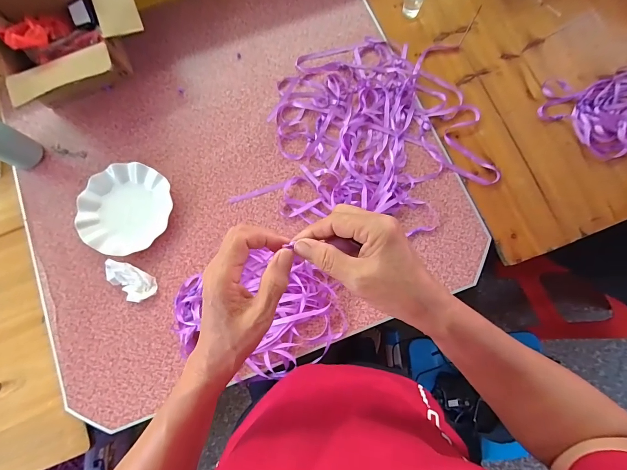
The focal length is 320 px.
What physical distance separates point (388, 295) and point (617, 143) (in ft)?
2.345

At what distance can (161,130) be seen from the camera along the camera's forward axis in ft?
2.255

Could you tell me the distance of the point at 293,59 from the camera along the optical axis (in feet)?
2.341

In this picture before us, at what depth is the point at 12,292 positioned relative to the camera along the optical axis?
65.8 cm

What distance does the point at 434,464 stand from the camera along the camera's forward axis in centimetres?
20.0

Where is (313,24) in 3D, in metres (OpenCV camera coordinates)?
(0.000, -0.474, 0.728)

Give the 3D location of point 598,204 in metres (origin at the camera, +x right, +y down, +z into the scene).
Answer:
(0.554, -0.060, 0.631)

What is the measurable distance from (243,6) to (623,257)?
113.9 centimetres

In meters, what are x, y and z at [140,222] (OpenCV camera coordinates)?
(-0.340, -0.024, 0.637)

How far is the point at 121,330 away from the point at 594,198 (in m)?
0.944

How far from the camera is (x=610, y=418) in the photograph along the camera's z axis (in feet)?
0.888

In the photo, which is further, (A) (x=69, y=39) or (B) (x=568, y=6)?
(B) (x=568, y=6)

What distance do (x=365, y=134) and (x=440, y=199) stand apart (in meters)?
0.202

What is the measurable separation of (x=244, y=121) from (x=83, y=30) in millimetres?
361

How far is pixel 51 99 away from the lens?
0.689m

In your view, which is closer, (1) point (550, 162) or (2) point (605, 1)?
(1) point (550, 162)

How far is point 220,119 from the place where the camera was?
2.266 feet

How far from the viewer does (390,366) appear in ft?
4.068

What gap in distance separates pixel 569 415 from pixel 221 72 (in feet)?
2.613

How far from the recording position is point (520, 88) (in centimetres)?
69.6

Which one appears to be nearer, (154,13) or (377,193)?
(377,193)
